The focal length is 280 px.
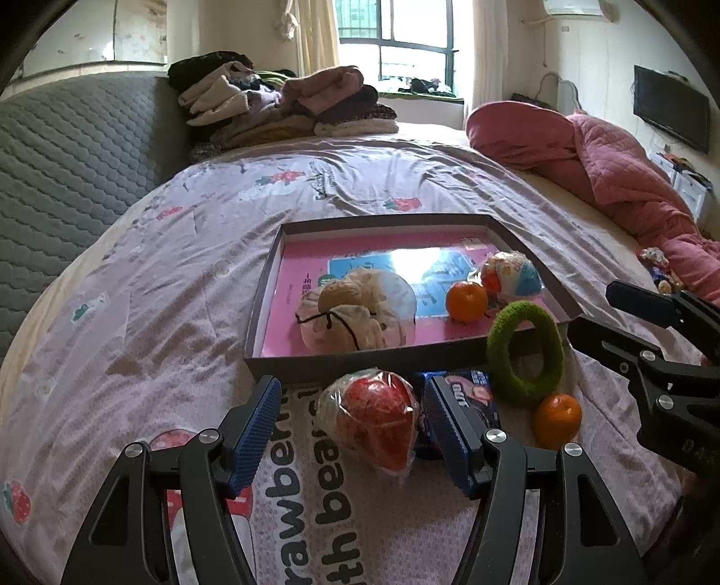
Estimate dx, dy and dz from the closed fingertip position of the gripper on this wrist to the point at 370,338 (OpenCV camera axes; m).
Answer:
(0.010, -0.014, 0.065)

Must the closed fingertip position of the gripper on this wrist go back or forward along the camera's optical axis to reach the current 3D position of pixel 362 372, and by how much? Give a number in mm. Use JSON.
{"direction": "forward", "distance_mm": 31}

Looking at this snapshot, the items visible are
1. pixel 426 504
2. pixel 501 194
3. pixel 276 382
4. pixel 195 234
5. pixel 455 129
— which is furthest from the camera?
pixel 455 129

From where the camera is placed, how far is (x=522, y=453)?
2.47 inches

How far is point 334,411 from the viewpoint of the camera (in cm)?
14.0

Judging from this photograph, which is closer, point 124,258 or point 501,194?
point 124,258

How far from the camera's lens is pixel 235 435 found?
0.073 m

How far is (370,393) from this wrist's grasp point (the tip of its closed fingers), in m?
0.014

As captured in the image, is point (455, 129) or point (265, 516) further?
point (455, 129)

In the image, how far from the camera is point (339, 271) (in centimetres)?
30.9

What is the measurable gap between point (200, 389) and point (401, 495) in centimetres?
17.3

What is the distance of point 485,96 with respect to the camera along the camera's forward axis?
6.510 feet

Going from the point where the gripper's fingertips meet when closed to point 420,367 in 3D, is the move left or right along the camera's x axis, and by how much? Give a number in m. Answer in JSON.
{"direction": "right", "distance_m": 0.048}

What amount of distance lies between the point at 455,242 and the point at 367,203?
17.8 cm

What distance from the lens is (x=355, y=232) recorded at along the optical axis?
363mm

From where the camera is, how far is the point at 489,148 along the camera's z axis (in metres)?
0.714

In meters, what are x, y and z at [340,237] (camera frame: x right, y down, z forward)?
(-0.020, -0.095, 0.363)

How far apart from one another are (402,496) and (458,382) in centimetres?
8.3

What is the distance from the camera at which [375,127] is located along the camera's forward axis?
40.79 inches

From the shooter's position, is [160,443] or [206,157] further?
[206,157]

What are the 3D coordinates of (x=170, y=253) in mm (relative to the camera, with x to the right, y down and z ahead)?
(-287, -86, 357)

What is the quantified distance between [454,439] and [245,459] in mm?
66

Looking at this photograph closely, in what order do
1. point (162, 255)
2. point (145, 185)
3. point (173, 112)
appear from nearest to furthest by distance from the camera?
point (162, 255)
point (145, 185)
point (173, 112)

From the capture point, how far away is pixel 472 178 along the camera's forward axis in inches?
21.53

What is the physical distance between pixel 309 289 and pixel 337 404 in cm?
16.6

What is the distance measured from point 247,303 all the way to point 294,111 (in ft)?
3.852

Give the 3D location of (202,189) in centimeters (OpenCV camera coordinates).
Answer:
(-37.4, -29.1, 55.7)
